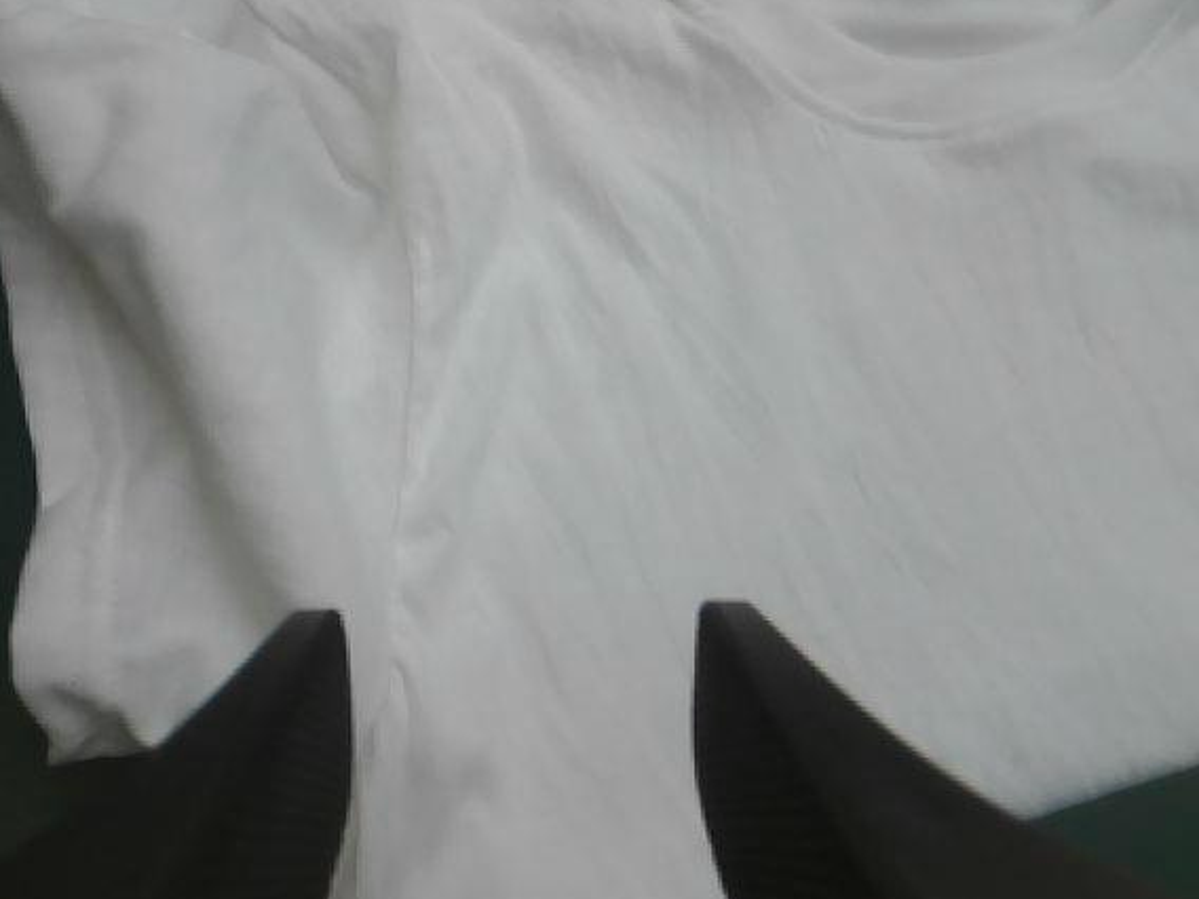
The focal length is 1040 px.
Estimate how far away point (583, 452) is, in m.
0.26
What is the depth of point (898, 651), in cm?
25.6
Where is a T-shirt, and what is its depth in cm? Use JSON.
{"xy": [507, 309], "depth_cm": 26.5}
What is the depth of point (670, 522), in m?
0.26
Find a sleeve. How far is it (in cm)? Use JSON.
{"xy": [188, 195], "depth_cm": 21.6}
